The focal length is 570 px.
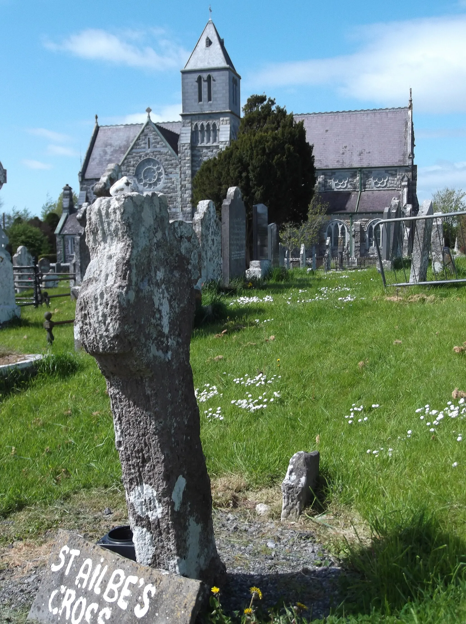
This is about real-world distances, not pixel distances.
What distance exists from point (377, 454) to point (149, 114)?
40.9 m

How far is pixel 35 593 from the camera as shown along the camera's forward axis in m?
2.89

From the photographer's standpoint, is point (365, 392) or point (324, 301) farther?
point (324, 301)

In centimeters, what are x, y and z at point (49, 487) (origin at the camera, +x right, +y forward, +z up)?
(-135, 423, -129)

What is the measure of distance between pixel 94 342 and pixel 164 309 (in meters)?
0.33

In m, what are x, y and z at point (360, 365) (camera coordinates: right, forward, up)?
(1.26, 5.68, -0.53)

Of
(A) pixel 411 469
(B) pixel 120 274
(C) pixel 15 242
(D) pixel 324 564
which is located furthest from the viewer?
(C) pixel 15 242

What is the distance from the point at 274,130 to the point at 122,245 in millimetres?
32379

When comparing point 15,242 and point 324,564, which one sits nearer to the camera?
point 324,564

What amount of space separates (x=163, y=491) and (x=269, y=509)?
126 centimetres

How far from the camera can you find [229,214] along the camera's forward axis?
40.8 feet

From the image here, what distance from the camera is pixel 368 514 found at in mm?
3102

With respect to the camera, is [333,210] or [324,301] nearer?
[324,301]

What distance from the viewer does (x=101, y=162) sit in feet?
150

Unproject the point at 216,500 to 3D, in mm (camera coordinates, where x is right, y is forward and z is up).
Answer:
(-104, 3732, -1224)

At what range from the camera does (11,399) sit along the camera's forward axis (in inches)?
246

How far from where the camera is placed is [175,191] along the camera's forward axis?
132ft

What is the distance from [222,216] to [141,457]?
34.5ft

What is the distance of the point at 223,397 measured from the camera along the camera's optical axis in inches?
220

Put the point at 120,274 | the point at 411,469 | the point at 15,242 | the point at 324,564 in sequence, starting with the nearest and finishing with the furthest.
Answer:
the point at 120,274, the point at 324,564, the point at 411,469, the point at 15,242

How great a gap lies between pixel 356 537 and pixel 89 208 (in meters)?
2.16

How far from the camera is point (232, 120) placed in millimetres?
39844

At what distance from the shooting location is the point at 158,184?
133 feet
